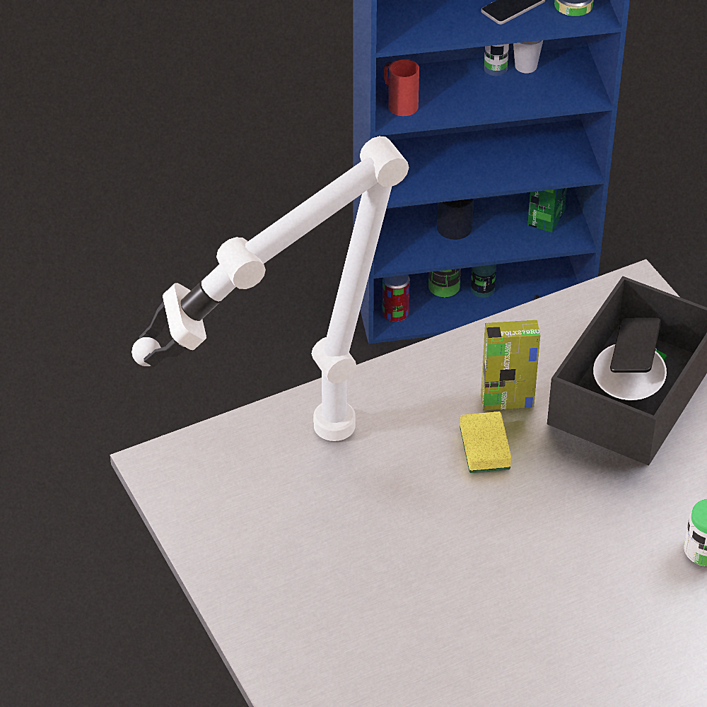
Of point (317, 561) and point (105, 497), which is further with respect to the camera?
point (105, 497)

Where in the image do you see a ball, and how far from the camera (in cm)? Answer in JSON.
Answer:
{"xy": [143, 349], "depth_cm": 343.4}

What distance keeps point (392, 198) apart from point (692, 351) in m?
1.177

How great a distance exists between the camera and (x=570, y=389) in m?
3.728

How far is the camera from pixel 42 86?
5932 millimetres

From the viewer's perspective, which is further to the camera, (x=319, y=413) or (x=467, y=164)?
(x=467, y=164)

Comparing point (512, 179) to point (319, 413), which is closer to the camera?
point (319, 413)

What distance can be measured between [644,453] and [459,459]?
1.068 feet

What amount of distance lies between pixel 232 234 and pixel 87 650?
1.352 metres

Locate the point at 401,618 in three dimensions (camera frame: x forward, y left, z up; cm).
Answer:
(351.7, -7.9, -43.8)

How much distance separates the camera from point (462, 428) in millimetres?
3777

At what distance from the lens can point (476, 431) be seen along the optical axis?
3.765m

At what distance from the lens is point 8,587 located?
4700 millimetres

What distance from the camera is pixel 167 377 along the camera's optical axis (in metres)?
5.147

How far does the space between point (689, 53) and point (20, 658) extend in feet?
8.825

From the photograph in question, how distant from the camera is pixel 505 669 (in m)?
3.446

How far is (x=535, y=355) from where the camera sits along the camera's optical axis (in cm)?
375.4

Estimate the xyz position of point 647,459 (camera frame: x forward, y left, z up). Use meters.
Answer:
(3.744, -0.519, -0.187)

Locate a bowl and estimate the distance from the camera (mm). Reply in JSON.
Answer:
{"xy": [628, 381], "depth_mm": 3838}
